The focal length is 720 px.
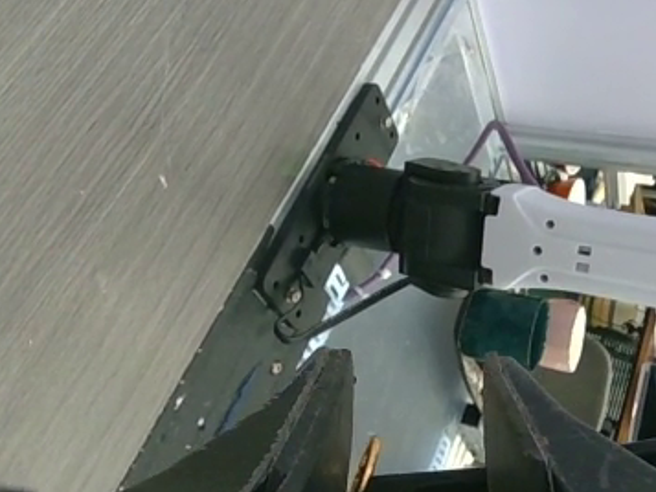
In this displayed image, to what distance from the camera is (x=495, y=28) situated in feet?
2.516

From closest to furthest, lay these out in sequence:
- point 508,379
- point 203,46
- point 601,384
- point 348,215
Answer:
point 508,379, point 203,46, point 348,215, point 601,384

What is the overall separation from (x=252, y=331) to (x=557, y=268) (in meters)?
0.213

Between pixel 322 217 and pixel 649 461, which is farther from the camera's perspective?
pixel 322 217

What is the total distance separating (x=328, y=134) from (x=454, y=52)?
0.760 ft

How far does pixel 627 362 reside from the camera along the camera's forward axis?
3133 millimetres

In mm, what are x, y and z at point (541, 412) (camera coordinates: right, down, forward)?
(30, 23, 97)

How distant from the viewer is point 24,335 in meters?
0.363

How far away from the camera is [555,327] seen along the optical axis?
2.751 feet

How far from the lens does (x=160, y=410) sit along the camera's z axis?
0.449 metres

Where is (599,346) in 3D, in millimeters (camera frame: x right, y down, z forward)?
(816, 301, 2075)

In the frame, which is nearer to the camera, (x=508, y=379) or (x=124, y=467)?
(x=508, y=379)

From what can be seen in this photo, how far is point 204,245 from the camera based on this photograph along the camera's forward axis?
1.505ft

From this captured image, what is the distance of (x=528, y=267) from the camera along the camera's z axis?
17.47 inches

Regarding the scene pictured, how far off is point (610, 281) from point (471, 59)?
0.402 m

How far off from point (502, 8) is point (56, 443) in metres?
0.591

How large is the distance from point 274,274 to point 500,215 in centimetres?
16.3

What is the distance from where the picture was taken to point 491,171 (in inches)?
32.87

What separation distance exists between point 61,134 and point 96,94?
0.028 m

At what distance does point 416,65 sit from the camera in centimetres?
65.3

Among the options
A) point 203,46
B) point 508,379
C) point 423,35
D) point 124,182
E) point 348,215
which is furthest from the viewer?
point 423,35

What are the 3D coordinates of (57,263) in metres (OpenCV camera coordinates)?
(-0.130, 0.009, 0.372)
